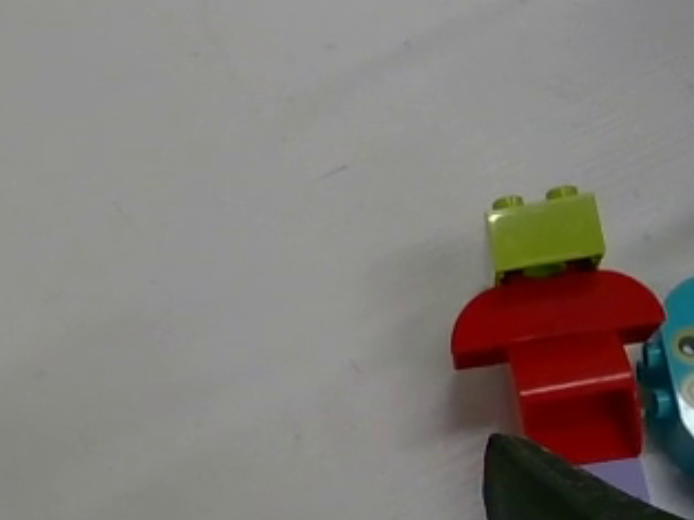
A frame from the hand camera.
Depth estimate for point (535,282), please. Answer in inches.
Answer: Roughly 10.7 in.
depth from camera for point (200,193)
Answer in inches.
Answer: Maybe 14.8 in.
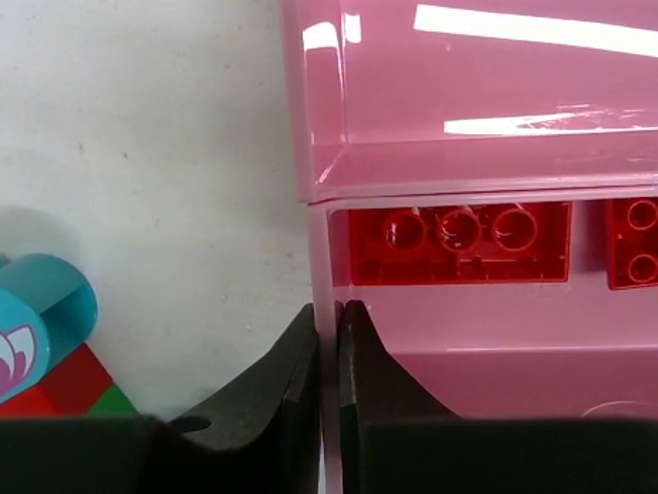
Depth estimate for point (49,139), please. Answer in inches.
Answer: Roughly 7.6 in.
depth from camera for point (568,113)
Answer in inches.
Answer: Maybe 6.7 in.
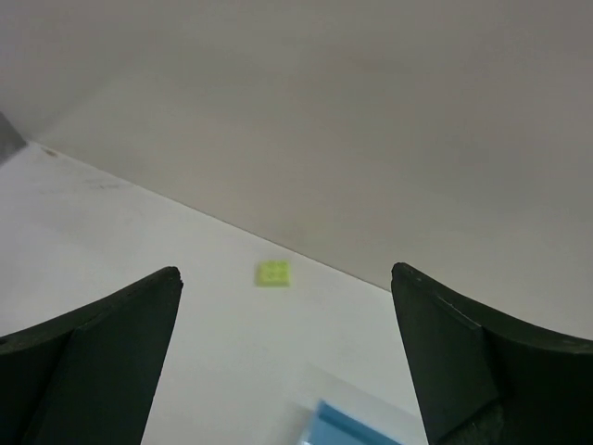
Depth estimate for point (401,122), please. Answer in inches.
Answer: Roughly 11.5 in.
depth from camera for point (100,352)
Answer in inches.
Answer: Maybe 3.5 in.
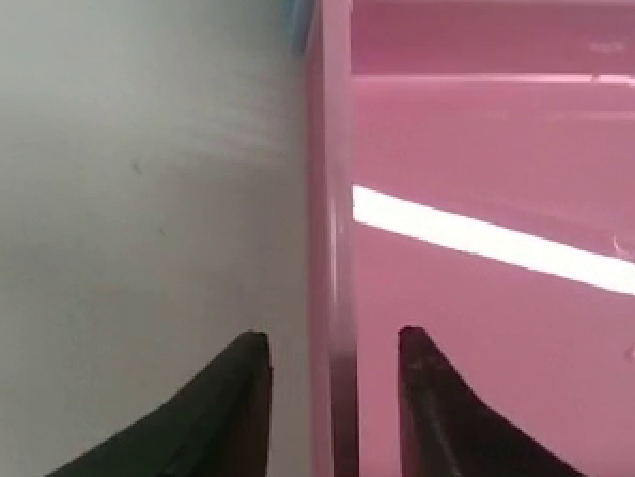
Depth estimate for point (84,103), please. Answer in inches.
Answer: Roughly 8.1 in.
depth from camera for point (518,133)
Answer in inches.
Answer: Maybe 8.5 in.
